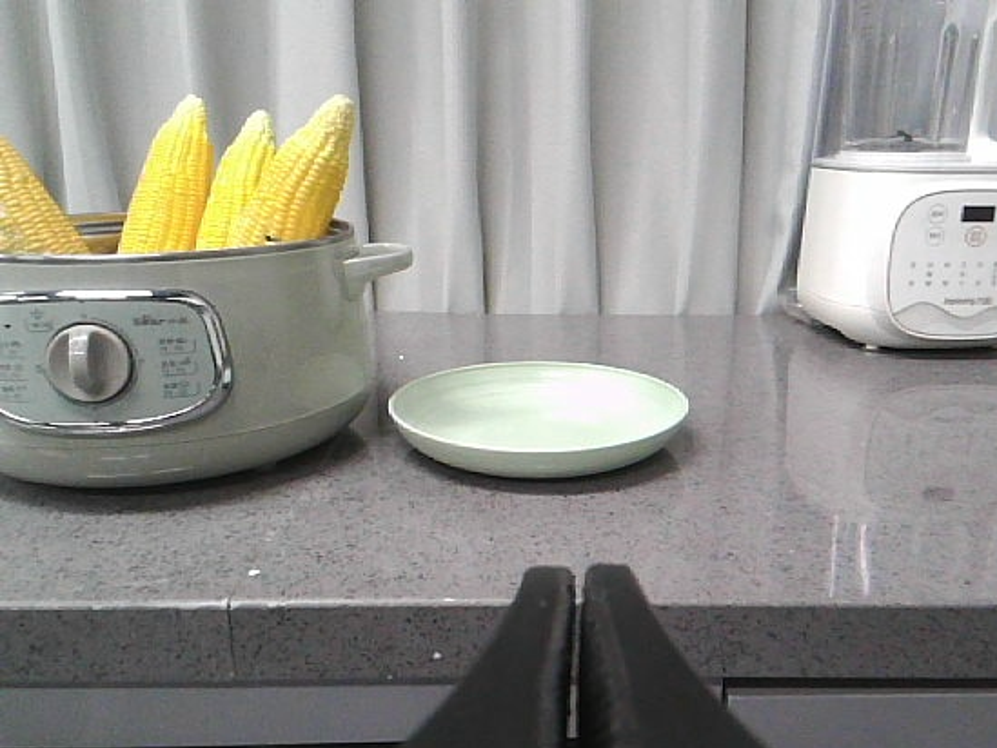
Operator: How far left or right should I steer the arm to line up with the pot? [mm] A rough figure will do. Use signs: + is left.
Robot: 195
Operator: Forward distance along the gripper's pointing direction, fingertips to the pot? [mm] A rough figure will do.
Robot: 339
